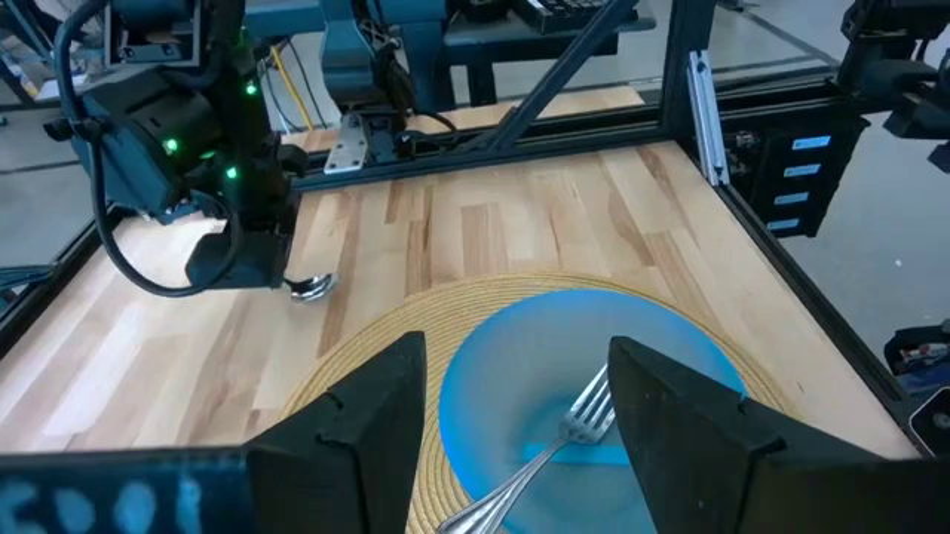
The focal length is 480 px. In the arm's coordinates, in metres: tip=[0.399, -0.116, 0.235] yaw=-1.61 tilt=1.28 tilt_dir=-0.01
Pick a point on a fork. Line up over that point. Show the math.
Fork: pixel (572, 432)
Going straight down, the gripper lands: below the image
Error right in the image ≈ 0.035 m
Error up in the image ≈ 0.119 m
Image right, in the arm's axes = (cos(yaw), sin(yaw)) = (cos(-1.61), sin(-1.61)) = (-0.039, -0.999)
Image up, in the arm's axes = (-sin(yaw), cos(yaw)) = (0.999, -0.039)
Move = error right * image right + error up * image up = 0.035 * (-0.039, -0.999) + 0.119 * (0.999, -0.039) = (0.118, -0.040) m
Target = tip + move = (0.399, -0.116) + (0.118, -0.040) = (0.517, -0.156) m
Distance to move = sqrt(0.118^2 + (-0.040)^2) = 0.125 m
Lined up before the move (within 0.02 m)? 0.125 >= 0.02, so no
